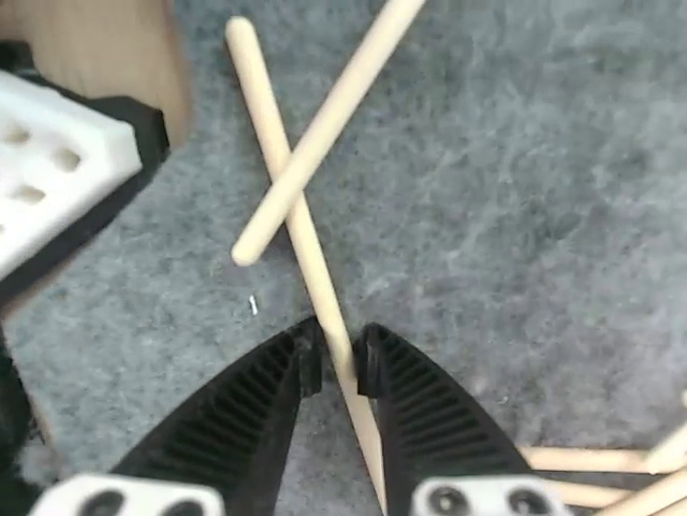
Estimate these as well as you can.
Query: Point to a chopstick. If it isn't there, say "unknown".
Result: (289, 182)
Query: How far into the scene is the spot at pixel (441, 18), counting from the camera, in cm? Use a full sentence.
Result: Relative to the camera, the spot at pixel (441, 18) sits at a depth of 9.6 cm.
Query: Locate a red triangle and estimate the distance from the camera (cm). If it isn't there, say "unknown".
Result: unknown
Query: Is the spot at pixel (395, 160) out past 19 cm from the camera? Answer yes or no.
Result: no
